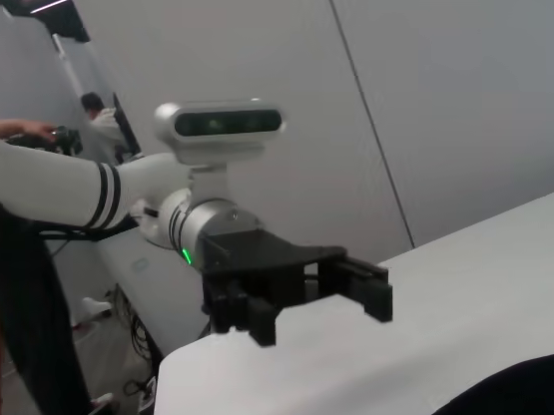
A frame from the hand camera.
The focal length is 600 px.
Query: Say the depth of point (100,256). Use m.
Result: Point (100,256) sits about 1.778 m away.
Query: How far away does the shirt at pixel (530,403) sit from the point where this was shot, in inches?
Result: Estimated at 17.1 in.
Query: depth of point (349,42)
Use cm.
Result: Its depth is about 84.5 cm.
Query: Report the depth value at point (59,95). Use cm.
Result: About 351.6 cm.
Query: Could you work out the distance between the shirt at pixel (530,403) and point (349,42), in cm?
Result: Estimated: 55.9 cm.
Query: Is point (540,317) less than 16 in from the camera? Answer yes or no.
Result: No.
